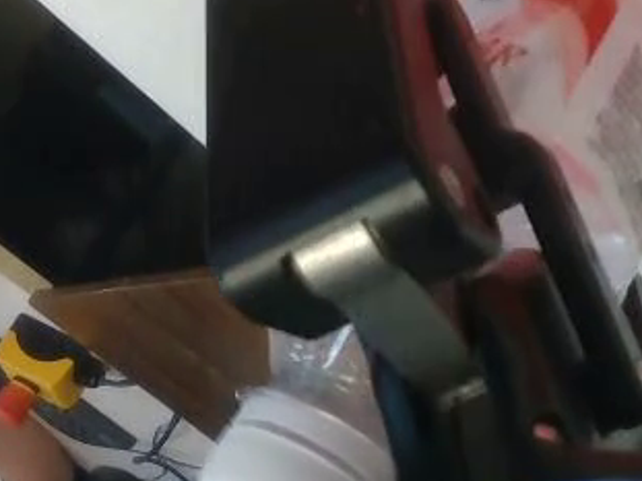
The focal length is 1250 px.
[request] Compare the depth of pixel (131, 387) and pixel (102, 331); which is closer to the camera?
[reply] Looks like pixel (102, 331).
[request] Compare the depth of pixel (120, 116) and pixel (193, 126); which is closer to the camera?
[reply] Looks like pixel (193, 126).
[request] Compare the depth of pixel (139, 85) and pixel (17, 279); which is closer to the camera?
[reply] Looks like pixel (139, 85).
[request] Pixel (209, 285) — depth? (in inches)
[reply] I'd say 35.8 inches.
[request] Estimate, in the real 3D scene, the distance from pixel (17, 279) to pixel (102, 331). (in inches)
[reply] Approximately 5.5 inches.
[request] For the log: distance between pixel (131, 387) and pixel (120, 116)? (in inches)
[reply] Looks like 20.6 inches.
